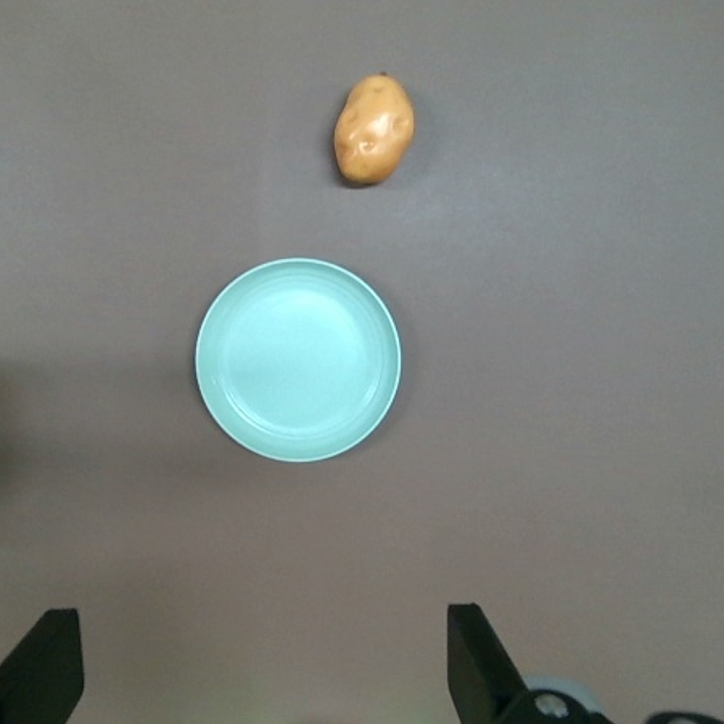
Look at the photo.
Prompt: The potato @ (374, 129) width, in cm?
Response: Roughly 6.5 centimeters.

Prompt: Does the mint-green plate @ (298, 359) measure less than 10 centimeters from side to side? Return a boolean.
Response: False

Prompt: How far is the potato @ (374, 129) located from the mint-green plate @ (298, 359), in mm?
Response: Roughly 221 millimeters.

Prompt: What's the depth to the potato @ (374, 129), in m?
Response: Roughly 0.534 meters.

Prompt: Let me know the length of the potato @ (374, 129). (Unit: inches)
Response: Roughly 3.6 inches.

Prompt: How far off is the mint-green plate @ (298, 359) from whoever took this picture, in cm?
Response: Roughly 61.3 centimeters.

